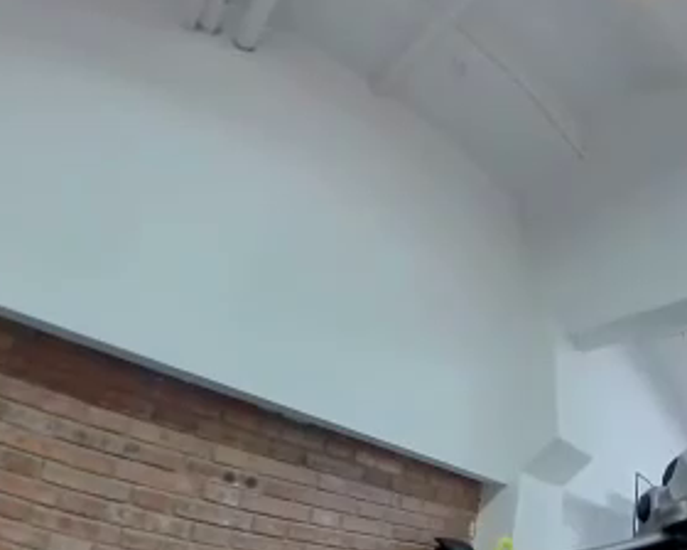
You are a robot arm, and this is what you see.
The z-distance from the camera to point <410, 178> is 69.1 inches.
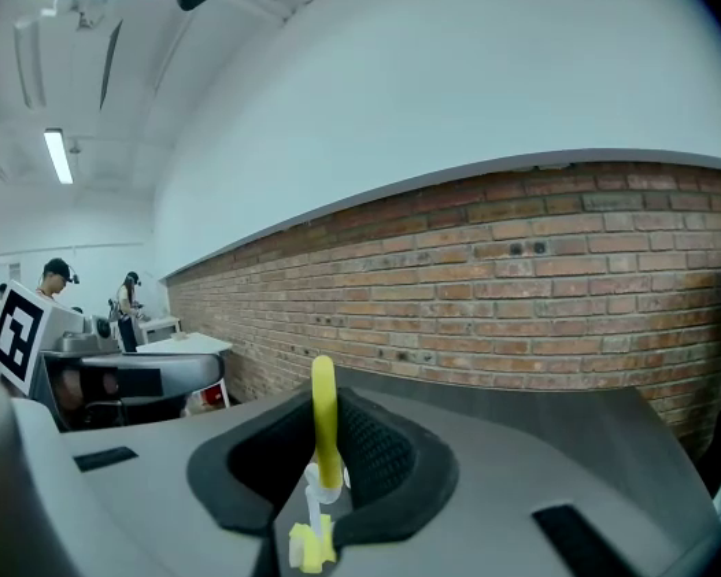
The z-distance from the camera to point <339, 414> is 3.7 inches.
